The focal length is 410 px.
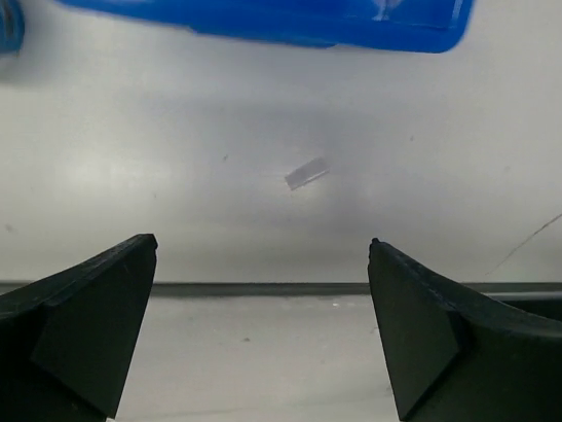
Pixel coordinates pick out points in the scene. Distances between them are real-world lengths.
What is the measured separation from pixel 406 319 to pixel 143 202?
235 mm

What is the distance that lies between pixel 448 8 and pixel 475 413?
7.60 inches

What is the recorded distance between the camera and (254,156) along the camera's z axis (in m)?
0.298

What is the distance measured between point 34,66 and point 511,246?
1.377 feet

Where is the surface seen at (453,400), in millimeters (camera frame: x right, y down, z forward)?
(33, 36, 78)

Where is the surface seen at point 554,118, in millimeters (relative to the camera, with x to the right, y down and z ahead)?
(229, -77, 336)

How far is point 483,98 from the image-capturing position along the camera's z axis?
12.39 inches

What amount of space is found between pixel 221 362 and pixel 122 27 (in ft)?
0.940

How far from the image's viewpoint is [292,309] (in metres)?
0.361

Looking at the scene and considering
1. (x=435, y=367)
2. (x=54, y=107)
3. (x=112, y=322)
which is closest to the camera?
(x=435, y=367)

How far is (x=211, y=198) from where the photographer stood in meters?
0.306

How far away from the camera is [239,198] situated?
310 mm

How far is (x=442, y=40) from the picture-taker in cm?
20.2

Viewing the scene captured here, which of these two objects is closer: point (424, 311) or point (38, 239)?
point (424, 311)

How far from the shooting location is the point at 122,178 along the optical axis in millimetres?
286

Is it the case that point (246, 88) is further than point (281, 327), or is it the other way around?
point (281, 327)

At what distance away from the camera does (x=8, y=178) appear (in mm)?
270

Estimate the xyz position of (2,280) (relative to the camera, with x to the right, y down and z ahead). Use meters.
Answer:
(-0.211, 0.053, 0.301)

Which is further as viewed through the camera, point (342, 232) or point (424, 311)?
point (342, 232)

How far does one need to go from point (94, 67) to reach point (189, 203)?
0.367 ft

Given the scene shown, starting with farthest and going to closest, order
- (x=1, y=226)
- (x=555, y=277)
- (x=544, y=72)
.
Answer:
(x=555, y=277) > (x=544, y=72) > (x=1, y=226)

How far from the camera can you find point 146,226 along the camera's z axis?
305 mm

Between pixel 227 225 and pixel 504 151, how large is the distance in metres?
0.240
